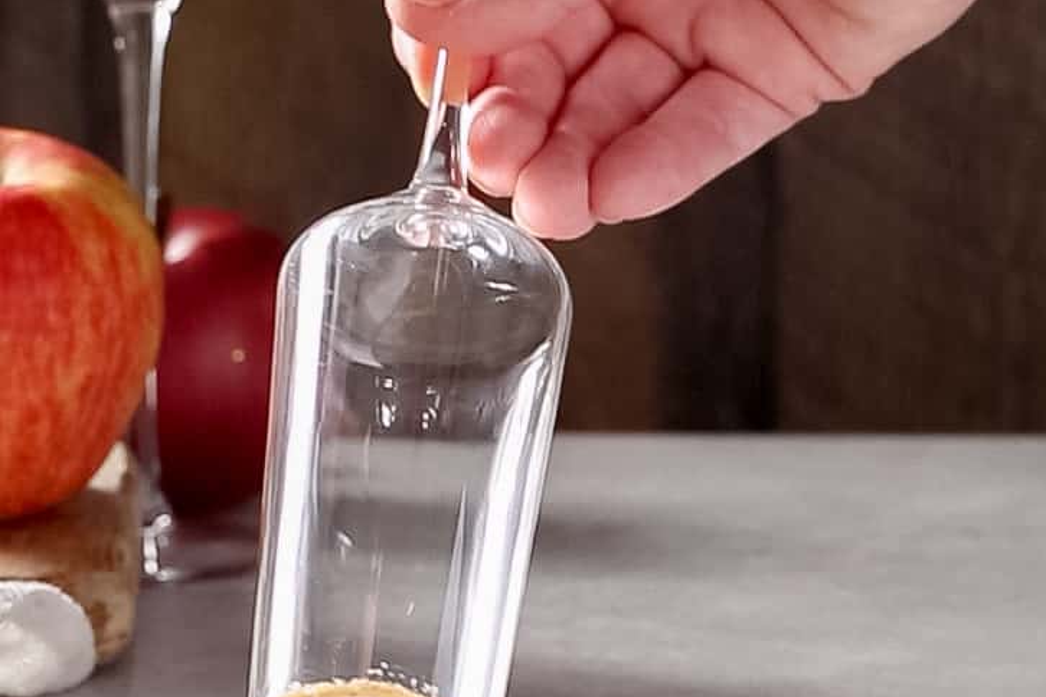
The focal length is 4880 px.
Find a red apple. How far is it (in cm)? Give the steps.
Position in the image: (216, 357)
Edge pixels: (206, 513), (222, 215)
Size in the image = sqrt((222 - 206)**2 + (513 - 215)**2) = 298 px
Physical size ~ 6.8 cm
Distance from the camera = focal length * physical size / size in the image = 4880 * 6.8 / 298 = 111.4 cm
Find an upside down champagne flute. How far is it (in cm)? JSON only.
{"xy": [424, 258], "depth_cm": 88.9}
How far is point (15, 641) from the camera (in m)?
0.96
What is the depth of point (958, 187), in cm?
143.5
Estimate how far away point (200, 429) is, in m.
1.11
